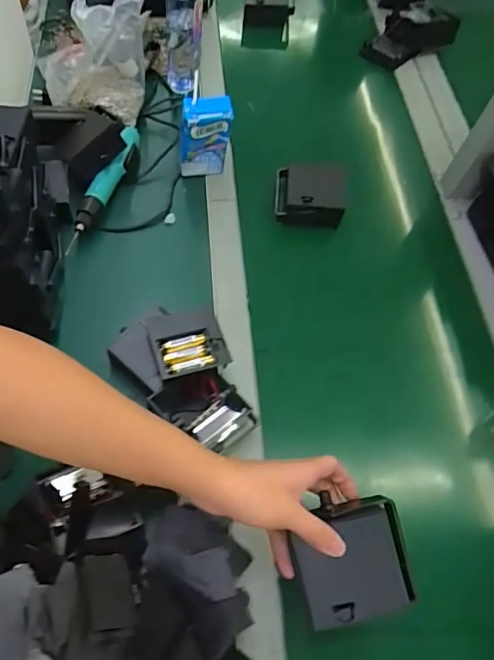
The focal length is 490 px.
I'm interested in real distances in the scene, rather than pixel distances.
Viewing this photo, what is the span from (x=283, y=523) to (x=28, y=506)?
0.254 metres

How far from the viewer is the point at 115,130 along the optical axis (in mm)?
672

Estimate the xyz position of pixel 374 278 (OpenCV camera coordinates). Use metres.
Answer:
(0.222, -0.092, 0.935)

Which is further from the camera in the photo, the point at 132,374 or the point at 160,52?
the point at 160,52

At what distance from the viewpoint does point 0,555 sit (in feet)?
1.428

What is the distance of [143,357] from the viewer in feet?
1.792

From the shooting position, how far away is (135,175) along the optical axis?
2.406 ft

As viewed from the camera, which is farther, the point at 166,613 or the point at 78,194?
the point at 78,194

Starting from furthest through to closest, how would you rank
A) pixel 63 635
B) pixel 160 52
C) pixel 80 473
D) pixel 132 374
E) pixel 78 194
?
pixel 160 52, pixel 78 194, pixel 132 374, pixel 80 473, pixel 63 635

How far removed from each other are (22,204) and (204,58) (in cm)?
81.8

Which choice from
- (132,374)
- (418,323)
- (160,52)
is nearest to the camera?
(132,374)

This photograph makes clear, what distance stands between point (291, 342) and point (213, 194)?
14.83 inches

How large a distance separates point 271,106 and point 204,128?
582mm

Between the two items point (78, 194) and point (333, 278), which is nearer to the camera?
point (78, 194)

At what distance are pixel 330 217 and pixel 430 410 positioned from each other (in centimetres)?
50.6

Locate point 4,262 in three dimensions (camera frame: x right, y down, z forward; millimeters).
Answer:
(-235, -66, 444)

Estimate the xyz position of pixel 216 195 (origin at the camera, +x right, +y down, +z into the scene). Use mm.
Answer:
(-52, -210, 772)

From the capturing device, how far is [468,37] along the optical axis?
1.101 metres

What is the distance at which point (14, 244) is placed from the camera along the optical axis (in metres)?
0.448

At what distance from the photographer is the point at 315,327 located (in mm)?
1010

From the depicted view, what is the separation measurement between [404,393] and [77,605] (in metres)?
0.798

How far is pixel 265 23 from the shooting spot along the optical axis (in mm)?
993

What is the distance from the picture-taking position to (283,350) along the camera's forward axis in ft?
3.398
